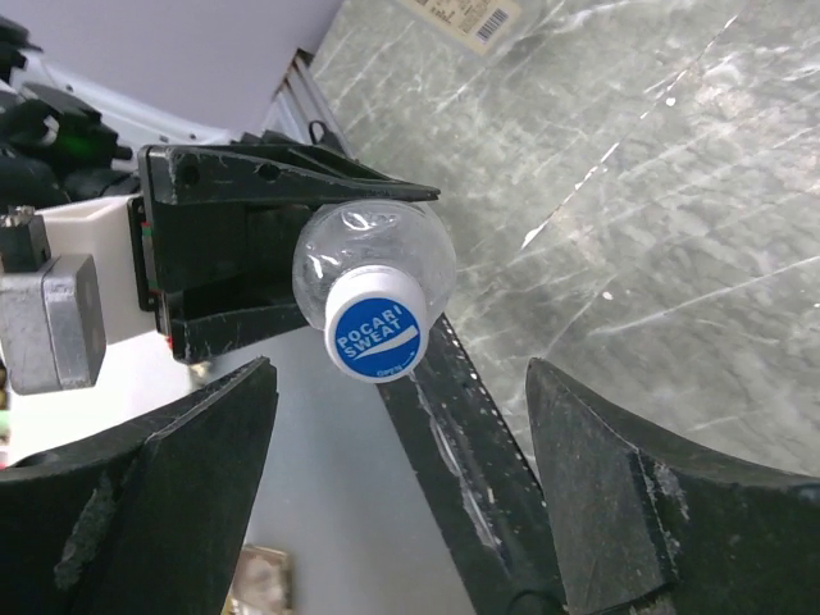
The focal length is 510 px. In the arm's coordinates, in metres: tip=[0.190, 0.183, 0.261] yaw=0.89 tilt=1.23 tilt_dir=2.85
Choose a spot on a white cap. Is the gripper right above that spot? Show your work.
White cap: pixel (377, 332)
Spot straight below the gripper: (401, 367)
Gap right in the image ~ 0.004 m
Gap up in the image ~ 0.009 m
Image right, in the arm's axes = (cos(yaw), sin(yaw)) = (cos(0.89), sin(0.89)) = (0.629, 0.777)
Image up, in the arm's axes = (-sin(yaw), cos(yaw)) = (-0.777, 0.629)
Move = gap right * image right + gap up * image up = 0.004 * (0.629, 0.777) + 0.009 * (-0.777, 0.629) = (-0.004, 0.009) m
New position = tip + move = (0.190, 0.183) + (-0.004, 0.009) = (0.186, 0.192) m
Length of the move = sqrt((-0.004)**2 + 0.009**2) = 0.010 m
Lined up (within 0.02 m)? 0.010 < 0.02, so yes
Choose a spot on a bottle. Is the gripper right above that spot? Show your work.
Bottle: pixel (365, 274)
Spot straight below the gripper: (401, 367)
Gap right in the image ~ -0.001 m
Gap up in the image ~ 0.026 m
Image right, in the arm's axes = (cos(yaw), sin(yaw)) = (cos(0.89), sin(0.89)) = (0.629, 0.777)
Image up, in the arm's axes = (-sin(yaw), cos(yaw)) = (-0.777, 0.629)
Move = gap right * image right + gap up * image up = -0.001 * (0.629, 0.777) + 0.026 * (-0.777, 0.629) = (-0.021, 0.016) m
New position = tip + move = (0.190, 0.183) + (-0.021, 0.016) = (0.169, 0.199) m
Length of the move = sqrt((-0.021)**2 + 0.016**2) = 0.026 m
Lined up (within 0.02 m)? 0.026 >= 0.02, so no
